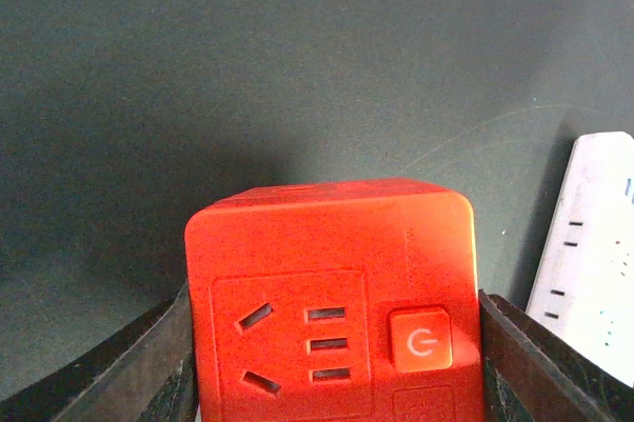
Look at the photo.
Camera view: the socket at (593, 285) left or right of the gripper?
Easy: right.
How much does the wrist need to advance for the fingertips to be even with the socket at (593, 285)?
10.2 cm from the fingertips.
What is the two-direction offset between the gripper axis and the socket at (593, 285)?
Shift 13.5 cm to the right and 7.9 cm down.
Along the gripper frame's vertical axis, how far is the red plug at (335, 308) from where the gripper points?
Nudge it 1.1 cm up.
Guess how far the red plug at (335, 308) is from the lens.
The depth is 8.2 cm.
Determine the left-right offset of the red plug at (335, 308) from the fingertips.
From here, 0.1 cm to the left.
